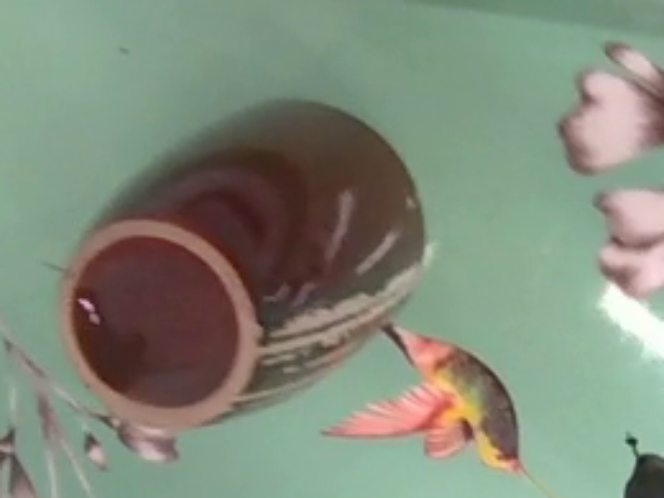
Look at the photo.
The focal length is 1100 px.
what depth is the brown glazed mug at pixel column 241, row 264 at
Close to 7.9 inches.

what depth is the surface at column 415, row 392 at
Close to 11.4 inches.

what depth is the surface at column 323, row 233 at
Close to 9.0 inches.

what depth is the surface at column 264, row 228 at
Close to 8.5 inches.

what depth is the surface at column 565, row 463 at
Close to 11.1 inches.

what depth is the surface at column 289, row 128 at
Close to 10.4 inches.

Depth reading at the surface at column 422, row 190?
Depth: 10.9 inches.

